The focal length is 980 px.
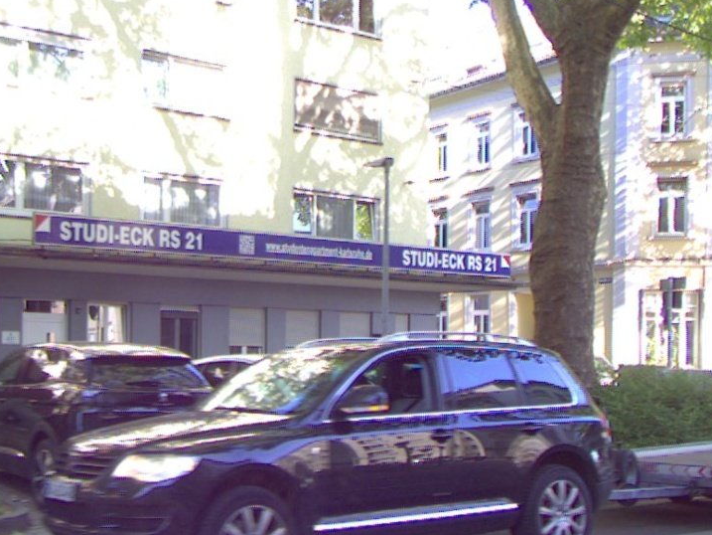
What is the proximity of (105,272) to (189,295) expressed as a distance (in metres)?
2.40

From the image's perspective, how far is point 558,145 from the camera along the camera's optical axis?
1542 centimetres

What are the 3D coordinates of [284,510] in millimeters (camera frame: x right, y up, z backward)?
(-464, -1488, -6178)

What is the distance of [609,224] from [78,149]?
2264 cm

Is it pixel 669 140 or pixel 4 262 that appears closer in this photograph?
pixel 4 262

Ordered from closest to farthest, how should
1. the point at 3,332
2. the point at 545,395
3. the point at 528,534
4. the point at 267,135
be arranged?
the point at 528,534
the point at 545,395
the point at 3,332
the point at 267,135

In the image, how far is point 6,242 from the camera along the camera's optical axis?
1904 cm

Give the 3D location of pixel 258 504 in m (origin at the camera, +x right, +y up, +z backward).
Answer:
(-0.61, -1.42, -6.01)

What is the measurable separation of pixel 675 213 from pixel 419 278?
1866cm

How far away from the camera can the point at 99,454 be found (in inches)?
236

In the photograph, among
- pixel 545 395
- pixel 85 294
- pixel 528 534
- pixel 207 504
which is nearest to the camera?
pixel 207 504

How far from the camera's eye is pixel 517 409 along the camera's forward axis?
7.64 meters

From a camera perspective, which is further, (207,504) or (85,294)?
(85,294)

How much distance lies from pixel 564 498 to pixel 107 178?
16.6 metres

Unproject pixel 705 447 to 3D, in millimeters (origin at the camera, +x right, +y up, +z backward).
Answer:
(3516, -1805, -10671)

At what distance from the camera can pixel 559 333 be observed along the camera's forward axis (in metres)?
15.3

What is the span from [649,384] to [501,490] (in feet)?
25.9

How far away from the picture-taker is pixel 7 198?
20.8m

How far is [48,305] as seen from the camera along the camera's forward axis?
69.3ft

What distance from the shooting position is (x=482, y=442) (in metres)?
7.34

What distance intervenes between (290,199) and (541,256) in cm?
1186

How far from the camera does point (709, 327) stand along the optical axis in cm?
3762
